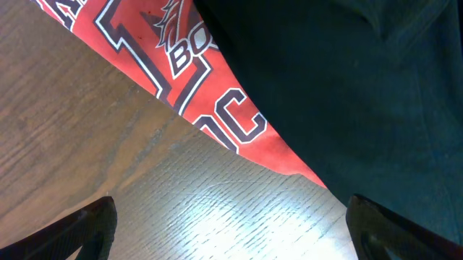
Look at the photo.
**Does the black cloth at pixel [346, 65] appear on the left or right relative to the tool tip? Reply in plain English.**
The black cloth at pixel [346, 65] is positioned to the gripper's right.

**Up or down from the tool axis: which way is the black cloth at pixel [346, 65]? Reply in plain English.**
For pointing at the black cloth at pixel [346, 65], the required vertical shift in the tool frame is up.

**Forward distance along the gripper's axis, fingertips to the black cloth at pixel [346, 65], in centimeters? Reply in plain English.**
The remaining forward travel before the fingers are even with the black cloth at pixel [346, 65] is 13.3 centimeters.

